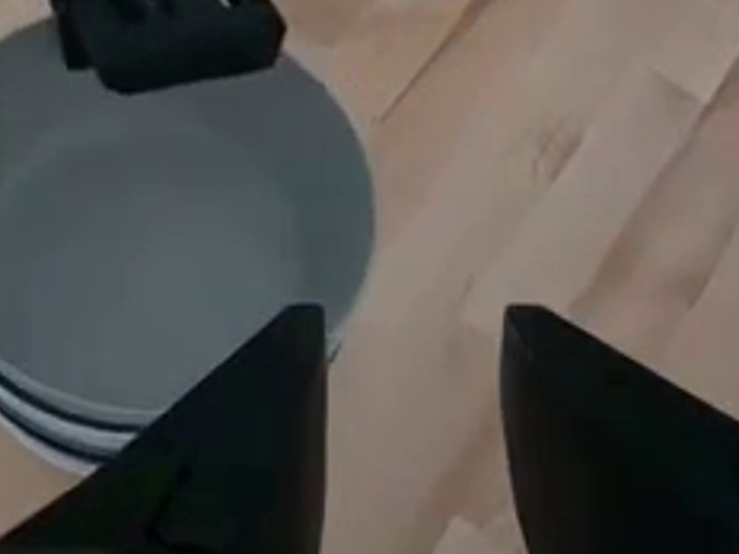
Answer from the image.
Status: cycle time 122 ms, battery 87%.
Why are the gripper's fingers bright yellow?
They aren't yellow; they're black.

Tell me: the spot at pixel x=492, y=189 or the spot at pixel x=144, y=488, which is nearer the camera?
Should be the spot at pixel x=144, y=488.

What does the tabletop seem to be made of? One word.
Wood

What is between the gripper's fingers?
Nothing, they're open and empty.

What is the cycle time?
The cycle time is 122 ms.

